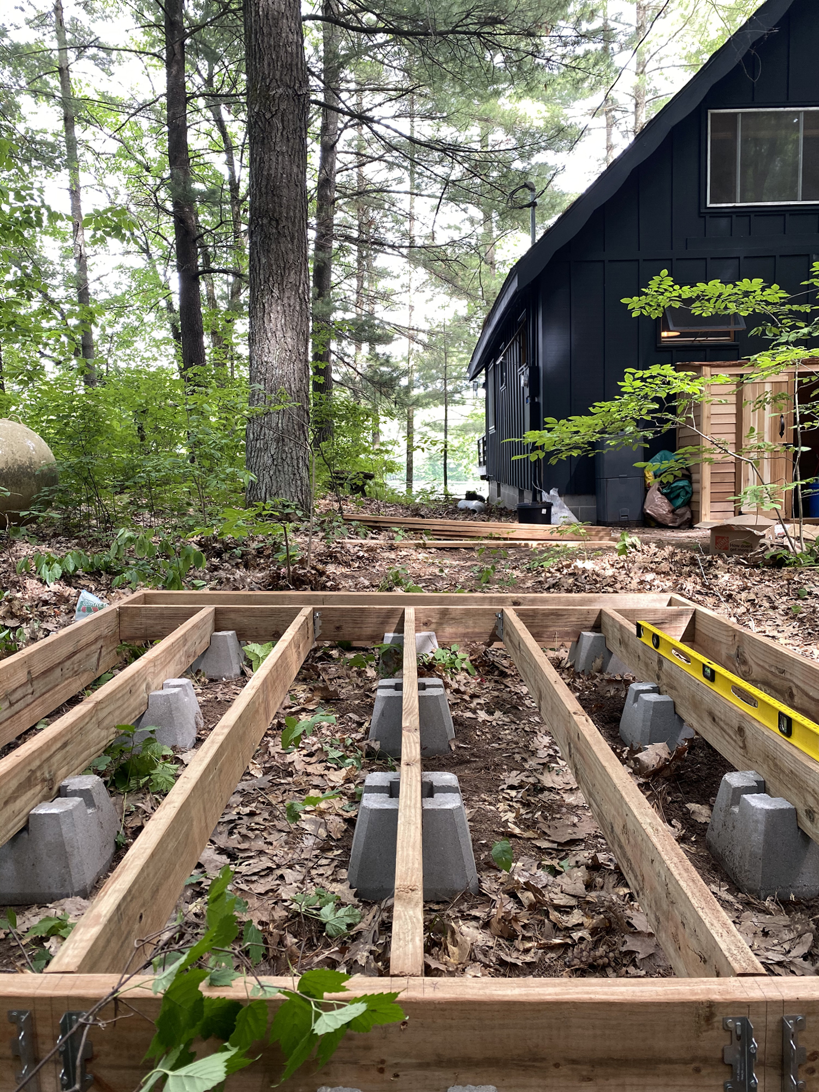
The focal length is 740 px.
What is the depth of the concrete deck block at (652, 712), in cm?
316.0
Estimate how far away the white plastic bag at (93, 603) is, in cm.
460.9
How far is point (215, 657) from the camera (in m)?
4.13
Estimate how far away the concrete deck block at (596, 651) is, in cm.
413.3
